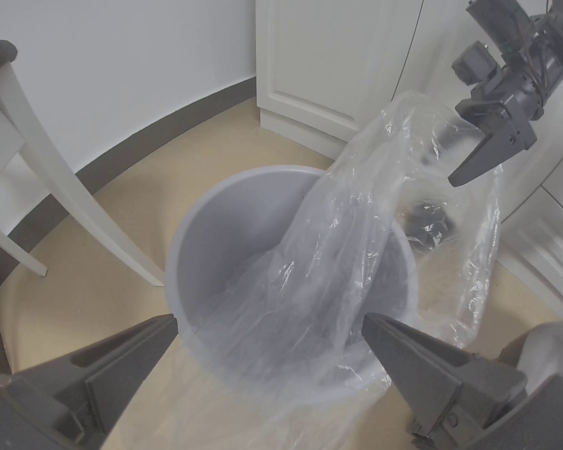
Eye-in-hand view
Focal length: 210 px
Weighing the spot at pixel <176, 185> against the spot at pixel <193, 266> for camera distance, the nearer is the spot at pixel <193, 266>.
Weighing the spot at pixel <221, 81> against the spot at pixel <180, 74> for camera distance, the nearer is the spot at pixel <180, 74>.
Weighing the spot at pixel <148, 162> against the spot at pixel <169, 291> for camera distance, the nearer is the spot at pixel <169, 291>.
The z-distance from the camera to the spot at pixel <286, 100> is 0.553 metres.
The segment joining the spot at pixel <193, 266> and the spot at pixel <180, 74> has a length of 0.669 metres.
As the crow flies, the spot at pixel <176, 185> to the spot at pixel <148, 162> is 0.175 metres.
